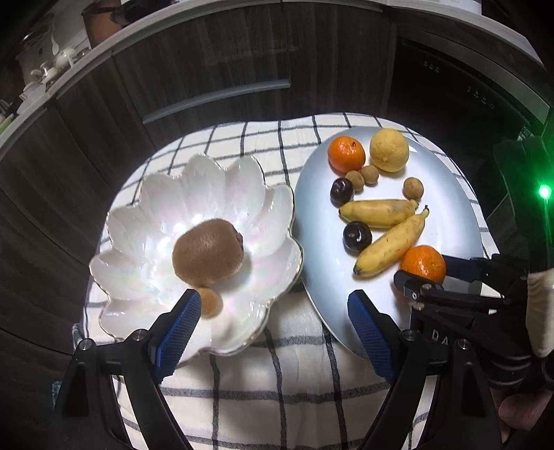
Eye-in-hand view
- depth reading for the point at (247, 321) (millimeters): 142
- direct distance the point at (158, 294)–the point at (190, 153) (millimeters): 243
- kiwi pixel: (207, 254)
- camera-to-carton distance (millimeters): not found
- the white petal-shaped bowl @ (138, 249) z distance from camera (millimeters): 194
